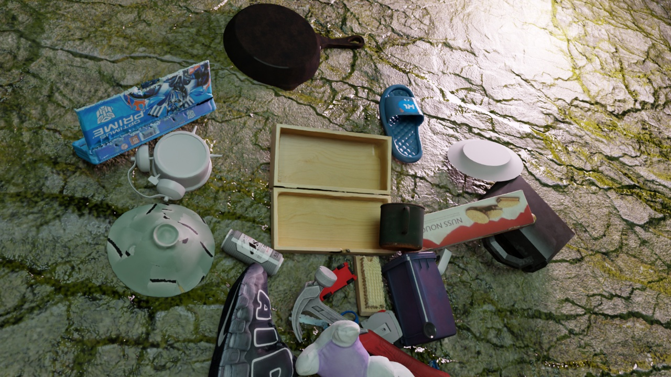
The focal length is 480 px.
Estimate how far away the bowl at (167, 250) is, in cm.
79.3
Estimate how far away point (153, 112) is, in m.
0.803
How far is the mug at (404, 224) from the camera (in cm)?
89.8
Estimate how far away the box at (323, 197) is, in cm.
95.1
